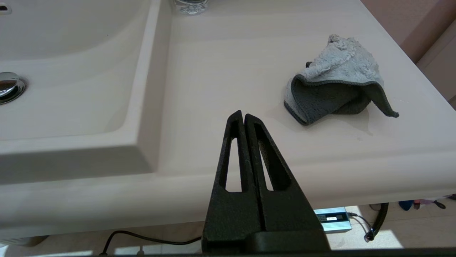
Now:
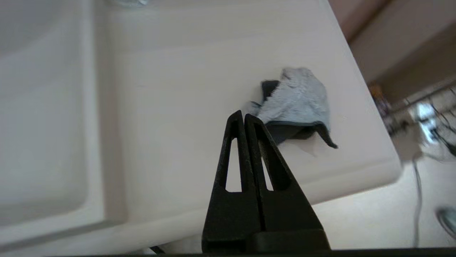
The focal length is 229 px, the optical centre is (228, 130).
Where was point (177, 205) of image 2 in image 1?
[212, 162]
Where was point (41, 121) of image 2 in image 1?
[100, 92]
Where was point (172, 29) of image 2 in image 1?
[224, 27]
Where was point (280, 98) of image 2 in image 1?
[327, 57]
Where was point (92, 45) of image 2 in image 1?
[157, 19]
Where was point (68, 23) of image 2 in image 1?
[141, 22]
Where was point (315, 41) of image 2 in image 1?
[361, 39]
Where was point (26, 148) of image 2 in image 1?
[82, 111]
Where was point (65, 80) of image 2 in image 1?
[128, 63]
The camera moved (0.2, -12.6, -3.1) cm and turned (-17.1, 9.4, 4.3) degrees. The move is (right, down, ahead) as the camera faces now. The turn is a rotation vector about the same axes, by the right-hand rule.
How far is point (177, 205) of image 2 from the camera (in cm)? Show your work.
Match in image 1: (212, 162)
Lens distortion: small
Without the rotation = (212, 162) rotated by (17.1, -9.4, -4.3) degrees = (173, 96)
Shift in y = 96 - 205 = -109 px
Pixels from centre = 96 - 130 = -34 px
Depth = (focal length * move down - pixels from centre * move ahead) / shift = (229 * (-12.6) - (-34) * (-3.1)) / (-109) = (-2885.4 - 105.4) / (-109) = -2990.8 / (-109) = 27.4 cm
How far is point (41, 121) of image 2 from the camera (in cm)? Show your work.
Match in image 1: (100, 92)
Lens distortion: small
Without the rotation = (100, 92) rotated by (17.1, -9.4, -4.3) degrees = (21, 20)
Shift in y = 20 - 121 = -101 px
Pixels from centre = 20 - 130 = -110 px
Depth = (focal length * move down - pixels from centre * move ahead) / shift = (229 * (-12.6) - (-110) * (-3.1)) / (-101) = (-2885.4 - 341) / (-101) = -3226.4 / (-101) = 31.9 cm
